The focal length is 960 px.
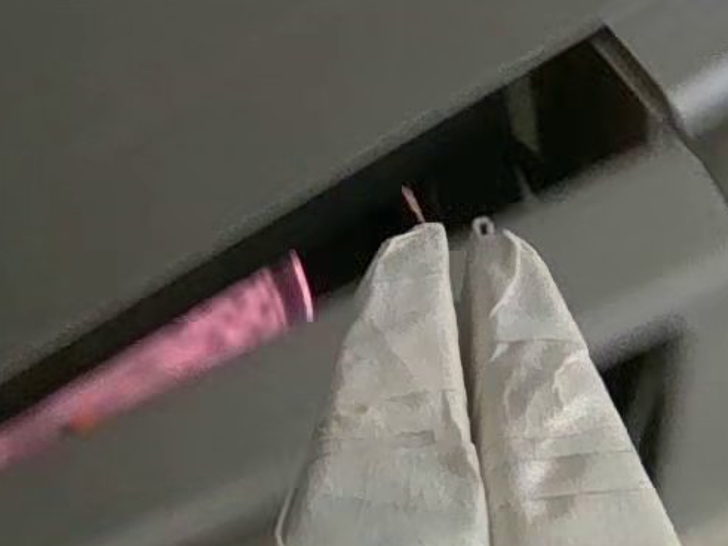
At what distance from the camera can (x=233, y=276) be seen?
0.741 feet

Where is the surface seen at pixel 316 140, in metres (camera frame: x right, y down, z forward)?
(-0.011, -0.031, 0.225)

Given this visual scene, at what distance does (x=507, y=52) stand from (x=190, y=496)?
4.78 inches

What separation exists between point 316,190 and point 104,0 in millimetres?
91

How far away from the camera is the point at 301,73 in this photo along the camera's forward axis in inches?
9.22

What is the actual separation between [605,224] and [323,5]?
0.095m

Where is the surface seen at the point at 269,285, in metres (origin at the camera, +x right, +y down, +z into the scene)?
(-0.023, 0.003, 0.229)

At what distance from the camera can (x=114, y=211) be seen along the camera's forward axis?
0.233 meters

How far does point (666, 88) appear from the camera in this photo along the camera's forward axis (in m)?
0.205

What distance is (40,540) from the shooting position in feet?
0.679

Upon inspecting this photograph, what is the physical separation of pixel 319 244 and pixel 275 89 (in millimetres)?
39

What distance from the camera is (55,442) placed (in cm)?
21.7

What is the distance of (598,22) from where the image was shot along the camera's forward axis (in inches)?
8.54

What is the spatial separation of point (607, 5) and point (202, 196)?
103 millimetres

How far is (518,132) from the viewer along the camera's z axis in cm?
22.9

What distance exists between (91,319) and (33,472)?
37 mm

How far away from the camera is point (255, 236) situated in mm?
222

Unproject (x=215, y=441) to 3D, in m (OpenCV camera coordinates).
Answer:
(-0.032, 0.036, 0.204)
